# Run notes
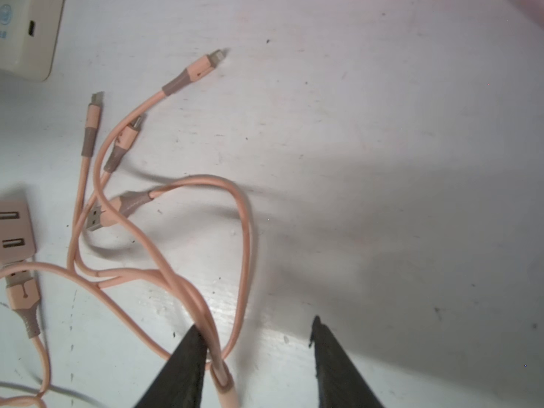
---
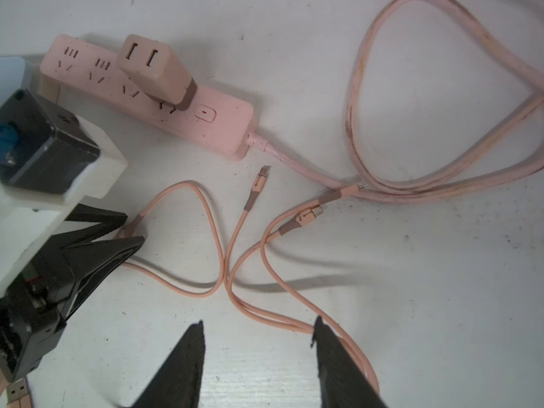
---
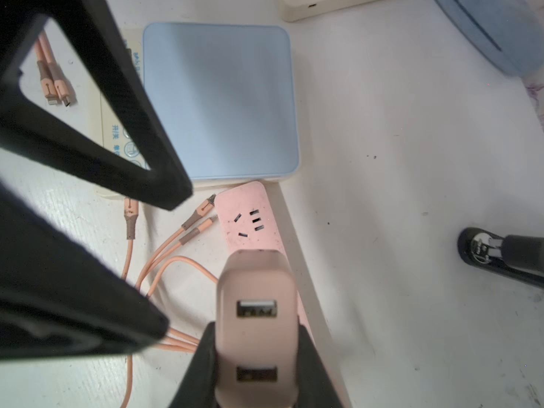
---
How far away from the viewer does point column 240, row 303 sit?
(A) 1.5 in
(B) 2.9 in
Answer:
(B) 2.9 in
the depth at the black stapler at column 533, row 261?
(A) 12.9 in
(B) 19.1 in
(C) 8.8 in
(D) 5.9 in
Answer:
(C) 8.8 in
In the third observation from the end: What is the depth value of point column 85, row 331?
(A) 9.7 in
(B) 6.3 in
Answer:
(B) 6.3 in
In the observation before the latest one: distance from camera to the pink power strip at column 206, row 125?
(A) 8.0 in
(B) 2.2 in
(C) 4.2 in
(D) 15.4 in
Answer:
(A) 8.0 in
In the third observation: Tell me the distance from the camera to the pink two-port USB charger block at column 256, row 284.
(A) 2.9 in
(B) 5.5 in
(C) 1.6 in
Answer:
(A) 2.9 in
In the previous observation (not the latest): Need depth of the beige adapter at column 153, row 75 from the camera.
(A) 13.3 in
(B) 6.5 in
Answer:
(B) 6.5 in
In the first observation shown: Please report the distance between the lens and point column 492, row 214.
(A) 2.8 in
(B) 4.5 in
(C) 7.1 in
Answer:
(B) 4.5 in
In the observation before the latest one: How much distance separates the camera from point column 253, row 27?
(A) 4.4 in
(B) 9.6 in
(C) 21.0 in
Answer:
(B) 9.6 in
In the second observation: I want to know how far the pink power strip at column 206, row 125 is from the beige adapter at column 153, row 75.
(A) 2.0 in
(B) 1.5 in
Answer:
(A) 2.0 in
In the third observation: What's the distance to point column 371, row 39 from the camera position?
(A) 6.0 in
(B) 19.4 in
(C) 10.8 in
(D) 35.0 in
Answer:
(C) 10.8 in
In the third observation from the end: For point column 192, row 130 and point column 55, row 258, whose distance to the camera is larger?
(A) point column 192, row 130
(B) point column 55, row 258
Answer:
(B) point column 55, row 258
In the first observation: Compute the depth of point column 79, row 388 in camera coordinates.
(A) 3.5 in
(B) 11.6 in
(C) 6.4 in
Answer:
(C) 6.4 in
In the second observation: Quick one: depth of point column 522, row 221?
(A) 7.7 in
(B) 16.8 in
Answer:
(A) 7.7 in
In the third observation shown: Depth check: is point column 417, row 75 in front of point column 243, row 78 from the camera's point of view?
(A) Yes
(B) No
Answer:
(B) No
